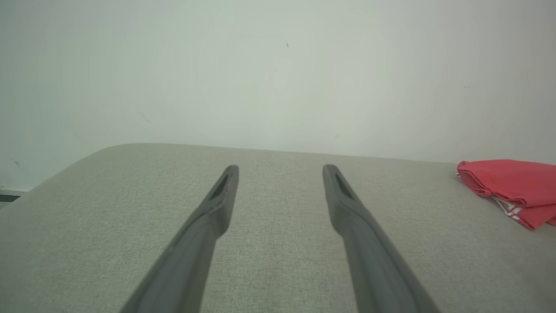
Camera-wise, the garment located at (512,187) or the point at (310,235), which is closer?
point at (310,235)

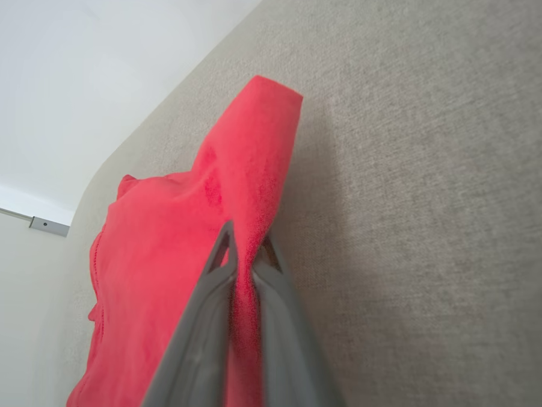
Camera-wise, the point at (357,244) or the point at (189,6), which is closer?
point at (357,244)

